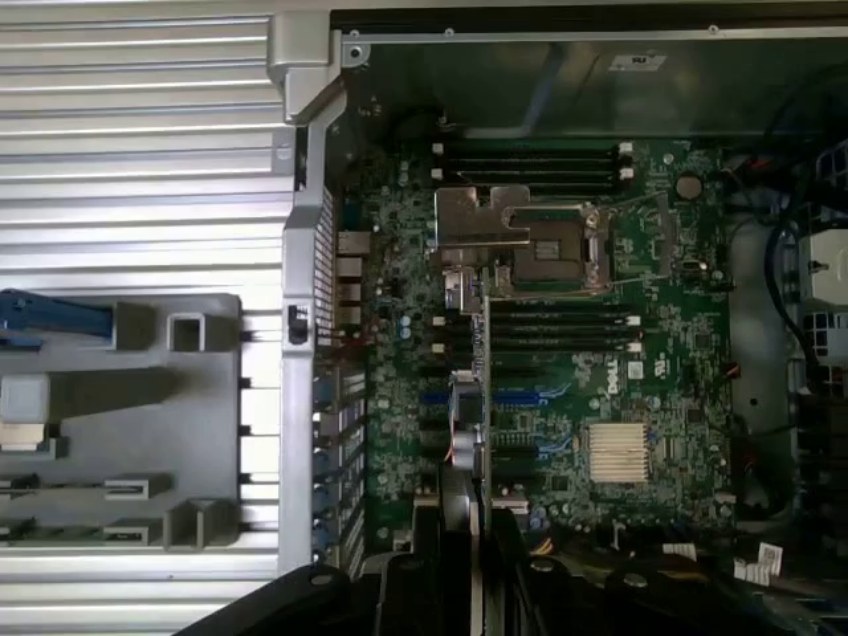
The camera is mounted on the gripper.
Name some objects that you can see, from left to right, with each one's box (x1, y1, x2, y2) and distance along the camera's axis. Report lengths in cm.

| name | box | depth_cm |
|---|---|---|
| green motherboard | [342, 140, 734, 553] | 41.1 |
| black memory slot | [437, 156, 623, 172] | 41.8 |
| black memory slot | [441, 142, 619, 162] | 41.7 |
| black memory slot | [441, 175, 621, 195] | 41.7 |
| black memory slot | [444, 168, 616, 186] | 41.8 |
| black memory slot | [445, 322, 641, 339] | 41.0 |
| black memory slot | [490, 299, 635, 318] | 41.1 |
| black memory slot | [490, 333, 639, 348] | 41.0 |
| black memory slot | [492, 339, 632, 358] | 41.0 |
| black memory slot | [492, 314, 628, 330] | 41.0 |
| beige heat sink | [590, 423, 649, 484] | 39.9 |

